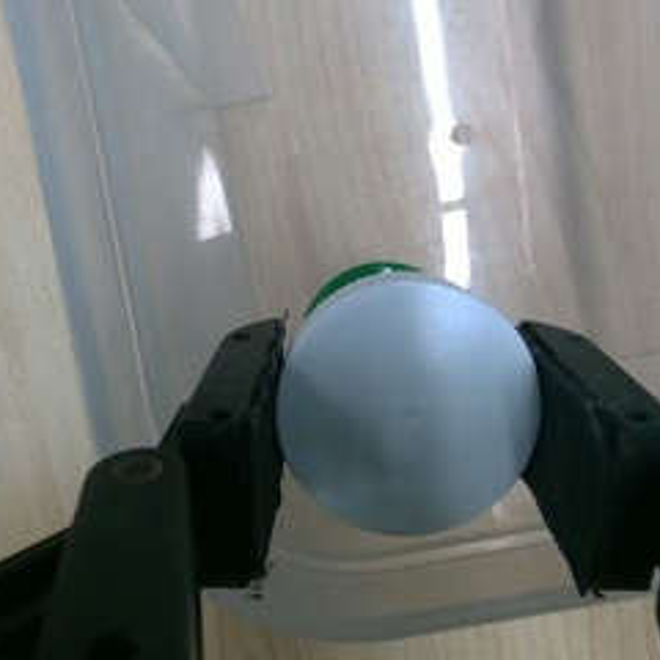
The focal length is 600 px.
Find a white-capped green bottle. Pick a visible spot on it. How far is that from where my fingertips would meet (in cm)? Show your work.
Where the fingertips would meet: at (395, 364), depth ≈ 11.2 cm
White-capped green bottle: at (405, 405), depth ≈ 8.1 cm
Ahead = object depth − fingertip depth = 8.1 − 11.2 = -3.1 cm
Right of the fingertips ≈ -0.1 cm
Down from the fingertips ≈ 0.4 cm
Distance = √(ahead² + right² + down²) = √((-3.1)² + (-0.1)² + 0.4²) = 3.1 cm
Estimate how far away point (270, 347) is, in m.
0.093
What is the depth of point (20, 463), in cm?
18.2
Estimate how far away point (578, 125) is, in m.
0.170
